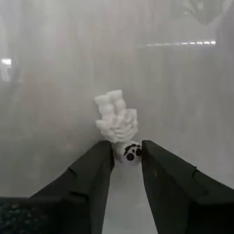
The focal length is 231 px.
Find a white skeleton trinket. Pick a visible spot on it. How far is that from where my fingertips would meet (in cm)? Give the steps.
Where the fingertips would meet: at (123, 150), depth: about 11.0 cm
White skeleton trinket: at (116, 122), depth: about 11.8 cm
Ahead = object depth - fingertip depth = 11.8 - 11.0 = 0.8 cm
Right of the fingertips: about -0.3 cm
Down from the fingertips: about -1.3 cm
Distance = sqrt(ahead^2 + right^2 + down^2) = sqrt(0.8^2 + (-0.3)^2 + (-1.3)^2) = 1.6 cm
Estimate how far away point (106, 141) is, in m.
0.107
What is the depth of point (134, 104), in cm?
12.0
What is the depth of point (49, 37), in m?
0.102
